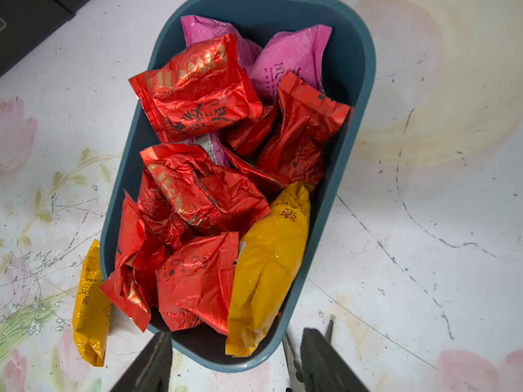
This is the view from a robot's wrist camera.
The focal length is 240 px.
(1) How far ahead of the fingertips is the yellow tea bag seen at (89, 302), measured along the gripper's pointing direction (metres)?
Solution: Close to 0.105 metres.
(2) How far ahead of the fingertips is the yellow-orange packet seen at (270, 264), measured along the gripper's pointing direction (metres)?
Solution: Close to 0.038 metres.
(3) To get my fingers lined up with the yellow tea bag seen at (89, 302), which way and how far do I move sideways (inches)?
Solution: Best guess: 5.6 inches left.
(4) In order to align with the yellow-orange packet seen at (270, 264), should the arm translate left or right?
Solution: Right, I think.
